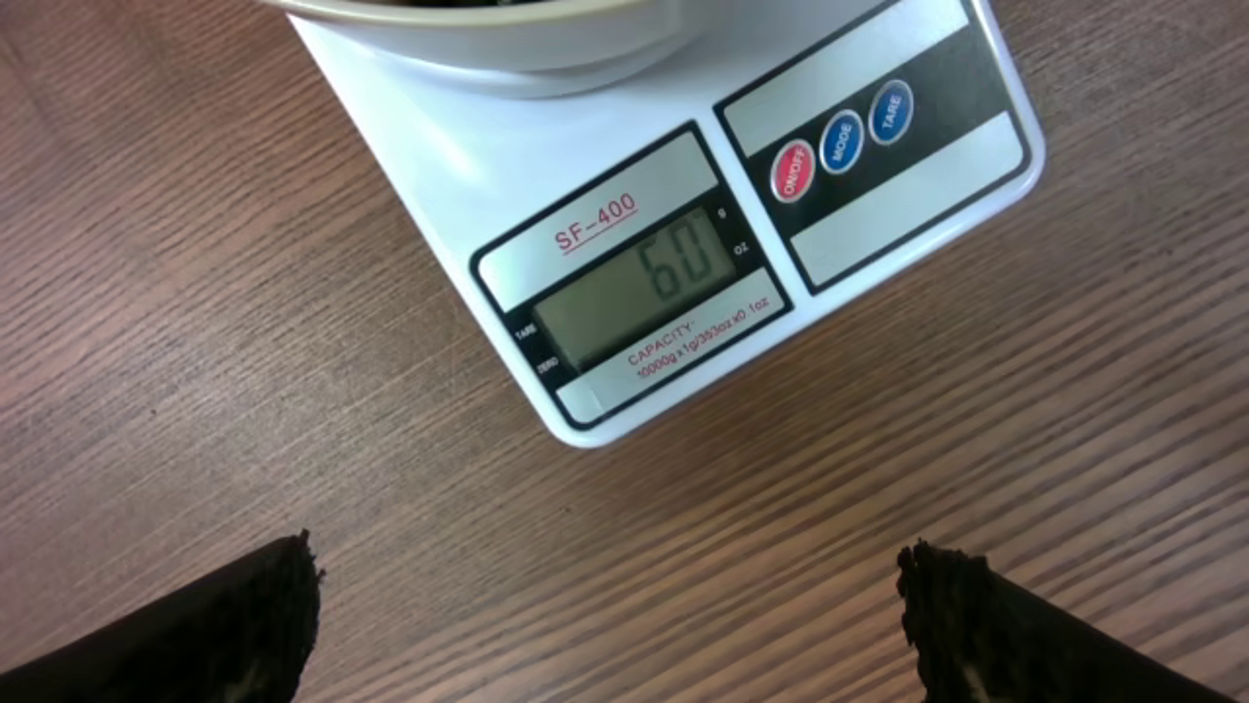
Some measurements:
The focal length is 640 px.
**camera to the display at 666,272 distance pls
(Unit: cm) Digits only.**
16.4

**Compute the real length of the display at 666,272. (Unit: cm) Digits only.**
5.0

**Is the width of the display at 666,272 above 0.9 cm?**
yes

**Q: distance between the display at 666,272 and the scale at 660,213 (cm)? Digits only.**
1.5

